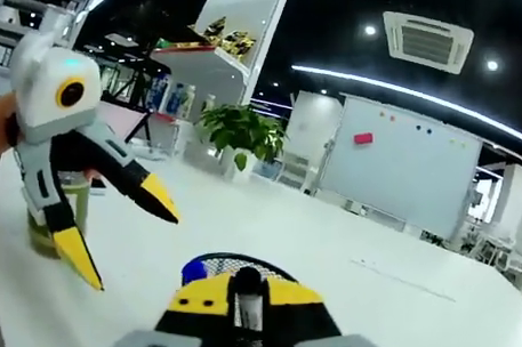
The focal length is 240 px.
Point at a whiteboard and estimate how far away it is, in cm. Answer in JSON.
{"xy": [414, 174], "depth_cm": 110.3}
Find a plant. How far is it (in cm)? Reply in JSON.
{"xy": [233, 127], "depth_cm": 93.5}
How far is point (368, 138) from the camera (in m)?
1.250
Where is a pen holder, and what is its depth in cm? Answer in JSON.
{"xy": [75, 185], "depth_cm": 19.7}
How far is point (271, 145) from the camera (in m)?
1.006
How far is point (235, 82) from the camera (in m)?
1.283
